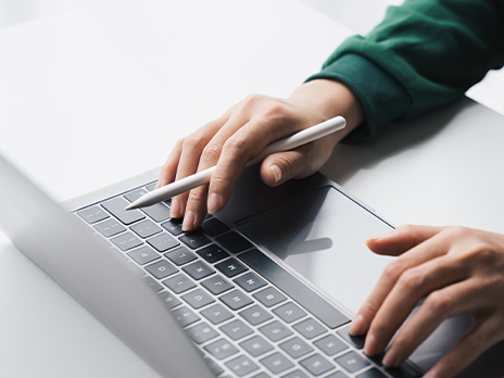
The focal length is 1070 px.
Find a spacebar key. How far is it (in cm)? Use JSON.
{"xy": [294, 288], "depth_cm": 69.3}
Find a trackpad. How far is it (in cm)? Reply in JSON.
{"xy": [324, 242], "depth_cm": 73.4}
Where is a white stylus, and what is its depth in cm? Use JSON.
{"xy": [265, 153], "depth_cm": 78.2}
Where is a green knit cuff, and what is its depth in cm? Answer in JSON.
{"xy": [368, 92], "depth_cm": 85.7}
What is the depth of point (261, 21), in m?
1.023
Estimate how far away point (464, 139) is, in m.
0.857
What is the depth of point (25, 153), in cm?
83.0
